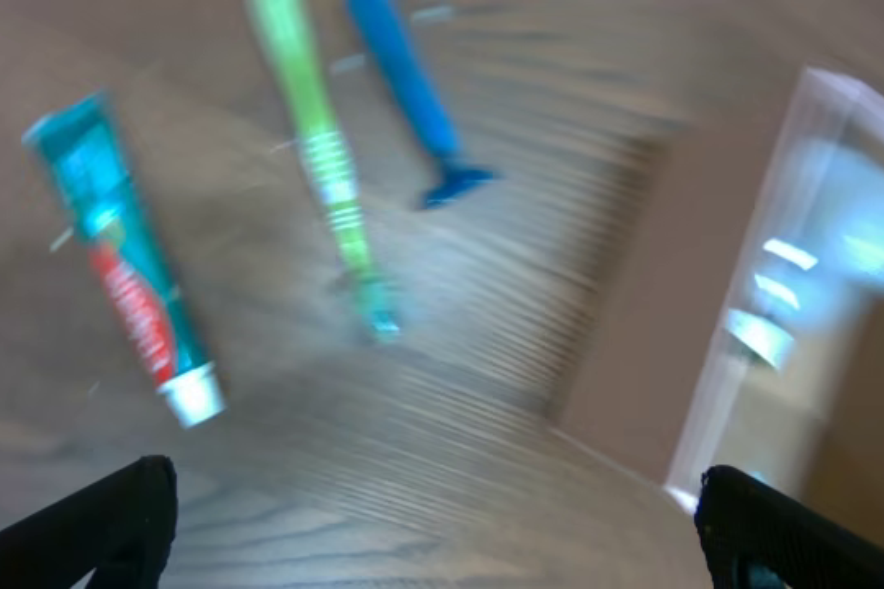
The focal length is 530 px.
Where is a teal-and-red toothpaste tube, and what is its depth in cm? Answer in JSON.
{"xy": [125, 269], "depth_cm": 22.6}
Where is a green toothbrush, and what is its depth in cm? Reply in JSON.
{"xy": [318, 148], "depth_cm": 26.4}
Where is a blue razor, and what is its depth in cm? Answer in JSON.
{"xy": [414, 98], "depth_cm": 27.7}
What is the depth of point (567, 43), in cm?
30.2
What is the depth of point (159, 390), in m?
0.245
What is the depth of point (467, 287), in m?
0.285
